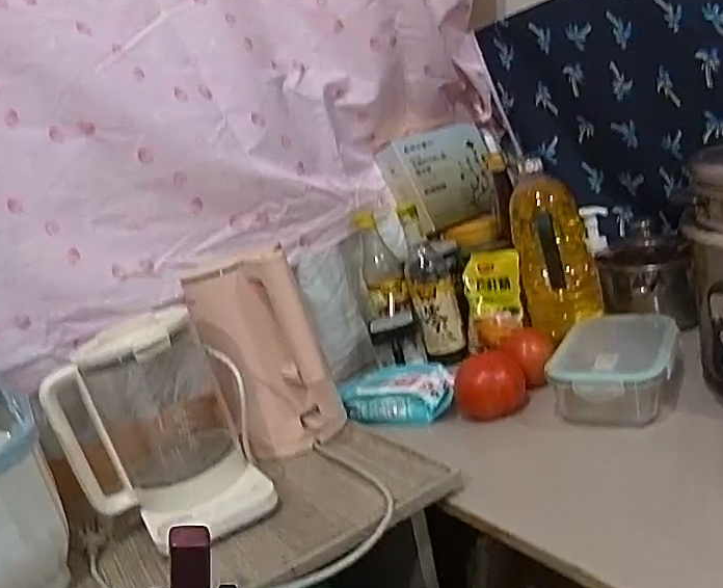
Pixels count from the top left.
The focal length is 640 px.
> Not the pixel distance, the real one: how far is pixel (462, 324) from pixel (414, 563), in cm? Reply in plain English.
Close to 39.6 cm.
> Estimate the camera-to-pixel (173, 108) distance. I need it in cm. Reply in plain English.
Roughly 85.6 cm.
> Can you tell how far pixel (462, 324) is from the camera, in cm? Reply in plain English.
Around 97.4 cm.
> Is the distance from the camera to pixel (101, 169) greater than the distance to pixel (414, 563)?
yes
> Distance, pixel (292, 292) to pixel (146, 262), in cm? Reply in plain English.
About 26.6 cm apart.
